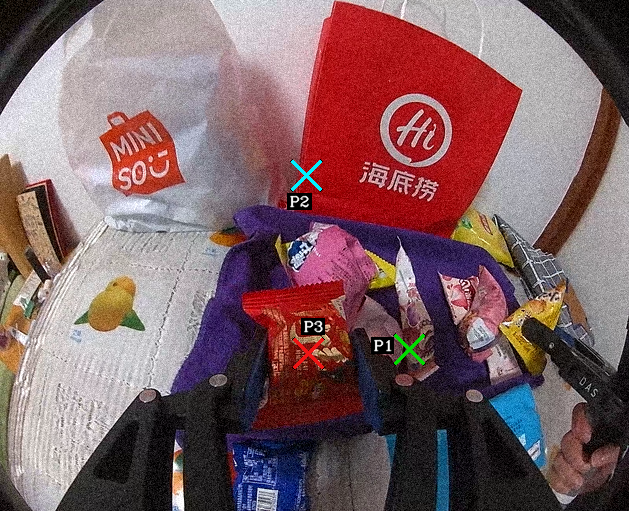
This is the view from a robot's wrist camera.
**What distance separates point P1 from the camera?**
Somewhere near 17.6 cm.

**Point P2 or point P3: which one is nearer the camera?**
Point P3 is closer.

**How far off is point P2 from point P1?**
I'd say 20.0 cm.

